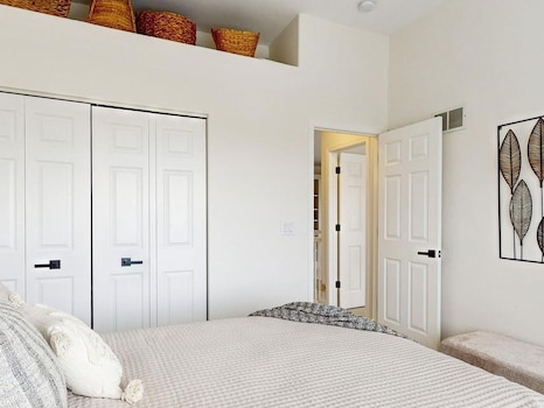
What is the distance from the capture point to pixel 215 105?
305 centimetres

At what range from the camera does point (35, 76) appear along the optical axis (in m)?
2.56

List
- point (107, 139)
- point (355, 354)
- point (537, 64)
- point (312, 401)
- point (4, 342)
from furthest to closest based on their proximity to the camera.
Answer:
point (107, 139)
point (537, 64)
point (355, 354)
point (312, 401)
point (4, 342)

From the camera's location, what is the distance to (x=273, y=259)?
323 centimetres

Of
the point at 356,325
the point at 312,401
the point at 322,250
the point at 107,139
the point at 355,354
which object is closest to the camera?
the point at 312,401

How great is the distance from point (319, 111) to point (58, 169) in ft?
6.86

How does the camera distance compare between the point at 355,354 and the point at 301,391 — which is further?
the point at 355,354

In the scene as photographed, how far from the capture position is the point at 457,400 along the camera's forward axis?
1.09m

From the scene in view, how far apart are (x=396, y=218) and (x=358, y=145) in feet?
4.98

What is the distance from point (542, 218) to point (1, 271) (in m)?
3.47

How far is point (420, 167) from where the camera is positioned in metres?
3.08

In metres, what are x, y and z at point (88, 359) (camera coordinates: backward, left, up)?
(-1.16, 0.55, -0.47)

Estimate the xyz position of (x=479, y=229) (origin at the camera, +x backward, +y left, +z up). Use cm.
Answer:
(-273, -157, -19)

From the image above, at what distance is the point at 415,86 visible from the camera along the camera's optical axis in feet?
11.0

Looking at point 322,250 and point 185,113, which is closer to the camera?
point 185,113

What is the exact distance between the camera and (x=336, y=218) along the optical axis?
4.81 metres

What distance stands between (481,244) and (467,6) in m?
1.84

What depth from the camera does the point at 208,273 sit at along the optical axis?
3.03m

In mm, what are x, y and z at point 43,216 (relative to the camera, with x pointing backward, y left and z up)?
(-2603, 1501, -83)

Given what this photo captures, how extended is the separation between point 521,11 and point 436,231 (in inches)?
64.7

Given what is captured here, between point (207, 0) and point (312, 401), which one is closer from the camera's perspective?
point (312, 401)

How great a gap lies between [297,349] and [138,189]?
1.84m

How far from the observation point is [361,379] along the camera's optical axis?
1.25 m
